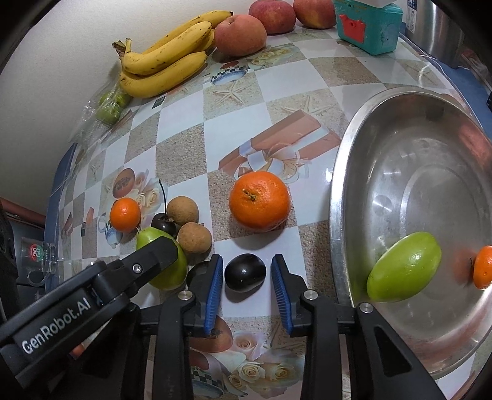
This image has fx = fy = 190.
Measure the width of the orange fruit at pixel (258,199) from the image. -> 3.8cm
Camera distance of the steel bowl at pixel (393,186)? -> 11.0cm
